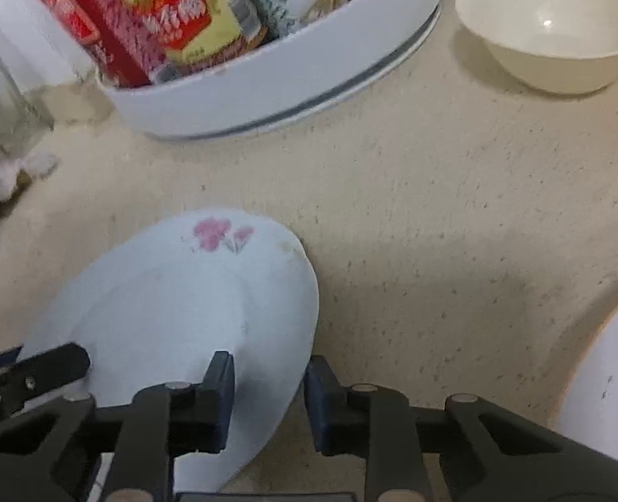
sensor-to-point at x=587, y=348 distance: 125 mm
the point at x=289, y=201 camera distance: 247 mm
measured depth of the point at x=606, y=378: 119 mm
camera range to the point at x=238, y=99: 262 mm
